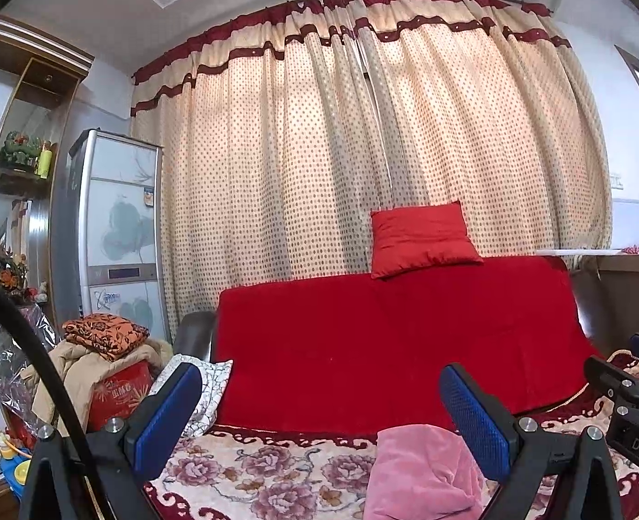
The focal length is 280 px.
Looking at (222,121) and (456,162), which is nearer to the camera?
(456,162)

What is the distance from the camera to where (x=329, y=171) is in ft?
4.004

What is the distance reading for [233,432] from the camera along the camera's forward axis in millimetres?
721

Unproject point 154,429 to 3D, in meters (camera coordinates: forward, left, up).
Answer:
(0.064, 0.052, -0.051)

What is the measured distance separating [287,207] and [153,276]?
77.2cm

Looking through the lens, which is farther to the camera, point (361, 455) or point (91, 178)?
point (91, 178)

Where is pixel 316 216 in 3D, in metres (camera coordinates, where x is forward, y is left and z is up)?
(1.223, 0.012, 0.190)

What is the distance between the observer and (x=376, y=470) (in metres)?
0.417

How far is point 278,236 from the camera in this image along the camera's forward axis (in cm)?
125.7

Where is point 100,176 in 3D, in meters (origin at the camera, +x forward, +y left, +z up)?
(0.984, 1.023, 0.421)

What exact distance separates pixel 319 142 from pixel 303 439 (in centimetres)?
118.2

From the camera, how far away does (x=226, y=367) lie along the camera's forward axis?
926 millimetres

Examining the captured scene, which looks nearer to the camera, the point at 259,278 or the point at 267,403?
the point at 267,403

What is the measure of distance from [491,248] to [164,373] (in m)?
1.410

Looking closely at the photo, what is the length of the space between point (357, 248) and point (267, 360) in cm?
59.2

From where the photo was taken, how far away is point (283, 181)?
124.0cm

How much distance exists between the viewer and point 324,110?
1210 millimetres

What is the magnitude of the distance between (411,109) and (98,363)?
1.623 metres

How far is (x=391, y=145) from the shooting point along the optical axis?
3.930 feet

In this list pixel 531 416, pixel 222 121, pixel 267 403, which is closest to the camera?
pixel 531 416

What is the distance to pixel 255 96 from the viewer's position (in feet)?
4.251

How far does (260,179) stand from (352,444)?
45.21 inches

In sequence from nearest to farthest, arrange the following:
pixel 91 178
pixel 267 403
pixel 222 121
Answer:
pixel 267 403 → pixel 91 178 → pixel 222 121
